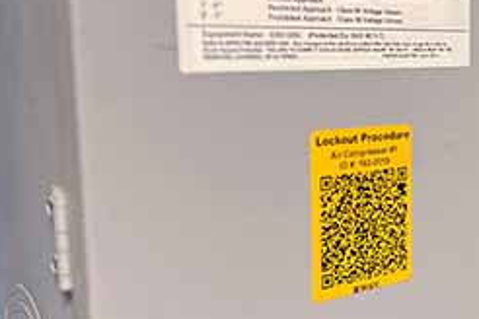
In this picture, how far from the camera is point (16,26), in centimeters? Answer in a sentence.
Measured from the camera, point (16,26) is 59.5 centimetres away.

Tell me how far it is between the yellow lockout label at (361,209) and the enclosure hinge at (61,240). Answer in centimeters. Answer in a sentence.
The 3D distance between the yellow lockout label at (361,209) and the enclosure hinge at (61,240) comes to 15.3 centimetres.

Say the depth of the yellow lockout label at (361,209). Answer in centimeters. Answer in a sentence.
From the look of it, the yellow lockout label at (361,209) is 66.7 centimetres from the camera.

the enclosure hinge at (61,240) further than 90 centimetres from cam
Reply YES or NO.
NO

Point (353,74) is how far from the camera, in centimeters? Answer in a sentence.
Relative to the camera, point (353,74) sits at a depth of 65.3 centimetres.

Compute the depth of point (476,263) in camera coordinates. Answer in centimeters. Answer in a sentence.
The range from the camera to point (476,263) is 72.8 centimetres.

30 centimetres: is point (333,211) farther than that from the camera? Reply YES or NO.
YES

